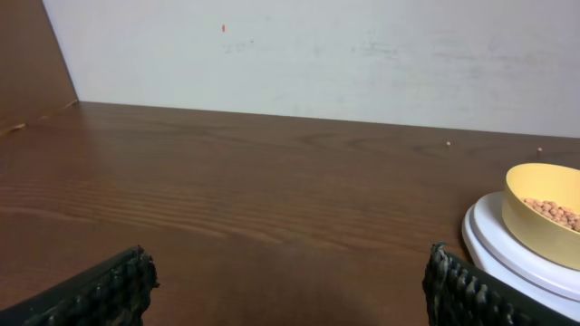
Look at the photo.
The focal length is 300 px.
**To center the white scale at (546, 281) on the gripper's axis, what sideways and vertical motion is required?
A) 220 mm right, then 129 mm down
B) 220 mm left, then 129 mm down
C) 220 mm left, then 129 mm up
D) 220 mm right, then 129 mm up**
A) 220 mm right, then 129 mm down

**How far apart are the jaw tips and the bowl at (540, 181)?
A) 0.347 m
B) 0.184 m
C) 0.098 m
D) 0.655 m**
A) 0.347 m

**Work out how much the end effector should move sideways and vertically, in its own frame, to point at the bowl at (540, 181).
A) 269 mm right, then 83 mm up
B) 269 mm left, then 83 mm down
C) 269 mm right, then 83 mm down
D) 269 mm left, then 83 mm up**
C) 269 mm right, then 83 mm down

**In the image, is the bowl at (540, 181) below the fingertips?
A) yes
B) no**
B) no

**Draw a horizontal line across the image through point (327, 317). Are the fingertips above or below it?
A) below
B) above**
B) above

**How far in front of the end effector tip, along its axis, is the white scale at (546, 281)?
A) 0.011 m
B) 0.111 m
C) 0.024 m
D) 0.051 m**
B) 0.111 m

